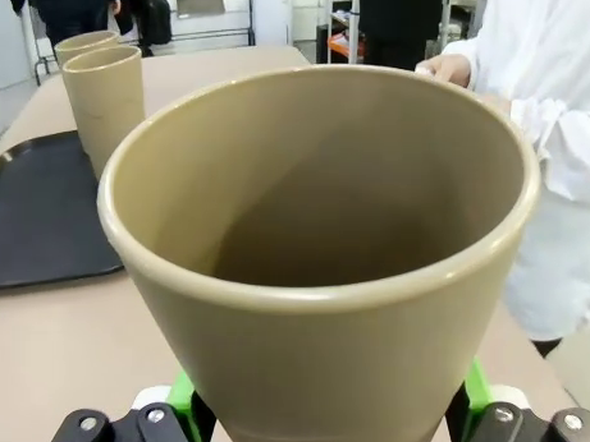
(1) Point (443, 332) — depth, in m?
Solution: Close to 0.067 m.
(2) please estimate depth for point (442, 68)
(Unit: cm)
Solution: I'd estimate 61.2 cm.
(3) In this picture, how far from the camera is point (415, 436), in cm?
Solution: I'd say 9.5 cm.
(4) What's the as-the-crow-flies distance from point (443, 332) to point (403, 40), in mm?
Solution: About 2302 mm.
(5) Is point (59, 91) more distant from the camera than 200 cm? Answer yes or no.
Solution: no
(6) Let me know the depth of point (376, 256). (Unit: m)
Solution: 0.135 m, roughly.
